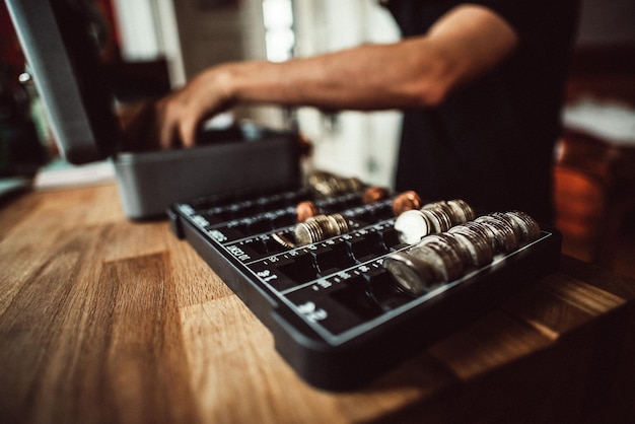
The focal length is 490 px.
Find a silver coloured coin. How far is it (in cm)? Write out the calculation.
Location: (412, 226)
Edge pixels: (399, 234), (426, 217)
Size in the image = sqrt((426 - 399)**2 + (234 - 217)**2) = 32 px
Actual size ~ 2.3 cm
Depth = focal length * actual size / size in the image = 490 * 2.3 / 32 = 35.2 cm
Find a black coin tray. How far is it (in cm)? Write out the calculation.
Location: (342, 282)
Edge pixels: (174, 230), (543, 276)
Size in the image = sqrt((543 - 174)**2 + (276 - 230)**2) = 372 px
Actual size ~ 22.1 cm
Depth = focal length * actual size / size in the image = 490 * 22.1 / 372 = 29.1 cm
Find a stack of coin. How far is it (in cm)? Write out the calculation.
Location: (459, 249)
Edge pixels: (392, 273), (536, 222)
Size in the image = sqrt((536 - 392)**2 + (273 - 222)**2) = 153 px
Actual size ~ 9.1 cm
Depth = focal length * actual size / size in the image = 490 * 9.1 / 153 = 29.1 cm
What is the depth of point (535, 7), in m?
0.520
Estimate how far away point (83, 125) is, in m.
0.475
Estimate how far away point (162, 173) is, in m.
0.513
